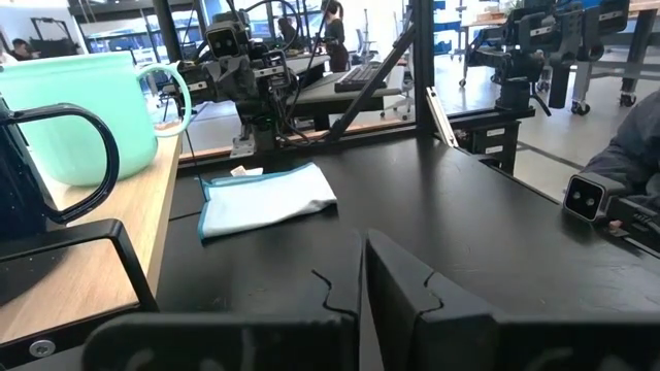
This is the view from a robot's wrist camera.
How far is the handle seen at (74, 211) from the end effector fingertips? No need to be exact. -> 161 mm
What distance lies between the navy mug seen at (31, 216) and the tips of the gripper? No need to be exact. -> 157 mm
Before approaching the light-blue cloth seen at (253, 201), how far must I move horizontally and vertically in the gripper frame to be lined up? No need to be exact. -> 135 mm left, 139 mm down
